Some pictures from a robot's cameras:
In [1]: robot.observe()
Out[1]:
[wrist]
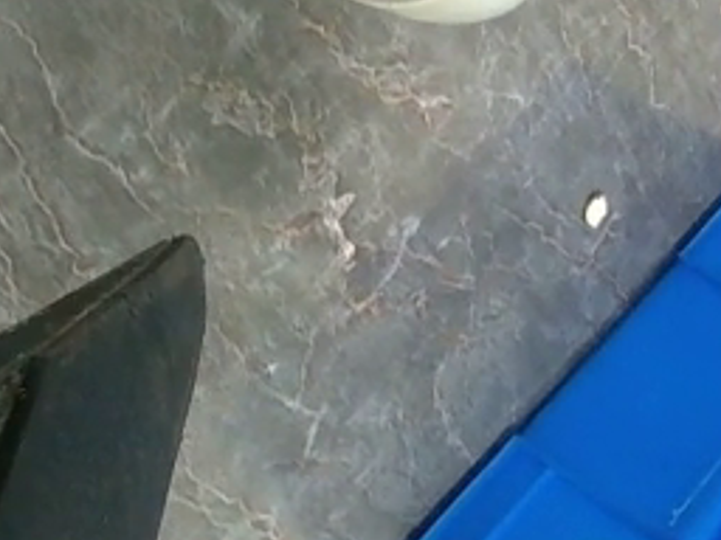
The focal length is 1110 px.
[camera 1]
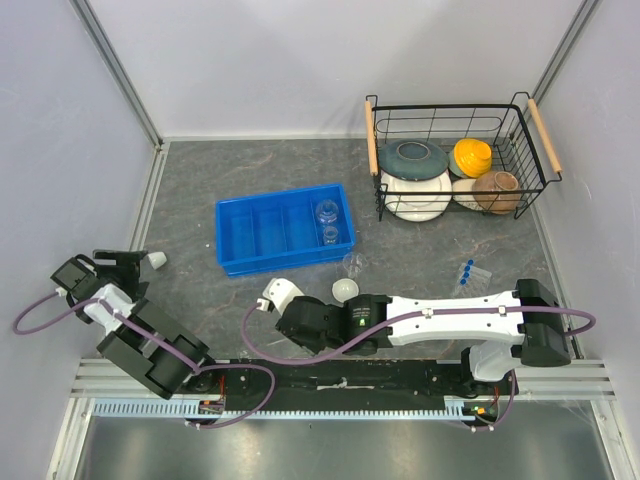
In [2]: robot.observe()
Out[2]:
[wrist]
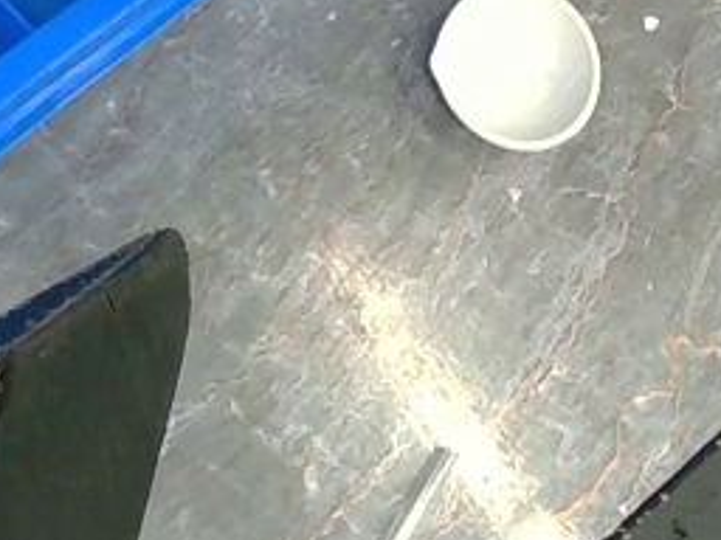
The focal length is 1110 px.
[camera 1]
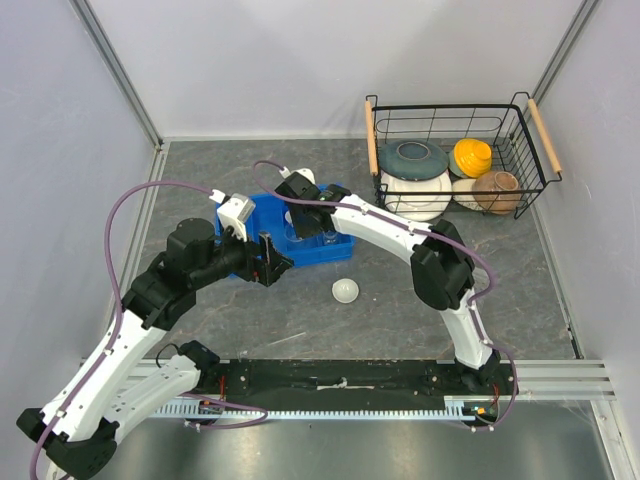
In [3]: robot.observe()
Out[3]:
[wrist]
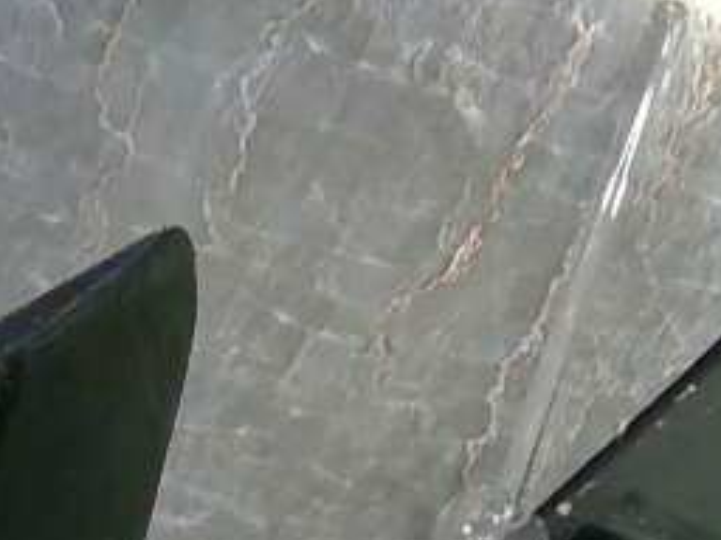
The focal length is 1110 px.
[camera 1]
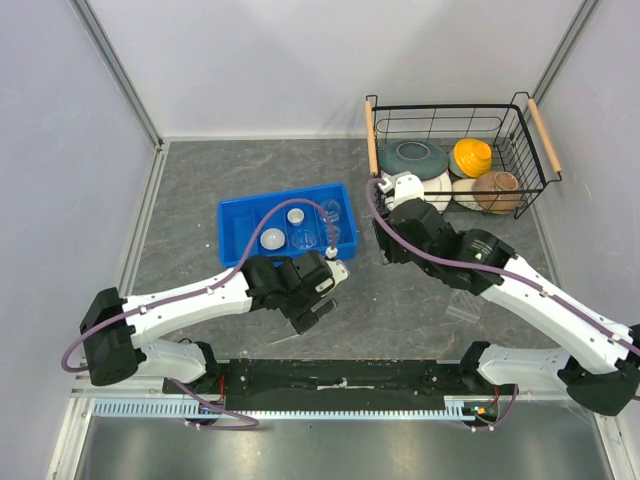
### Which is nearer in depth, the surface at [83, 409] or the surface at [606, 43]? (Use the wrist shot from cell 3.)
surface at [83, 409]

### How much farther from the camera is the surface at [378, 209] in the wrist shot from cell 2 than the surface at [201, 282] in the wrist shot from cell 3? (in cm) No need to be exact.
12

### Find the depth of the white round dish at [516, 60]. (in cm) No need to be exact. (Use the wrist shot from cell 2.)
41

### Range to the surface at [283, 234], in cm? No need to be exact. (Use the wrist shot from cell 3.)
27

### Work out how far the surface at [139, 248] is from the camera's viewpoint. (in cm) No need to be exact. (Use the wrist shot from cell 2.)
14

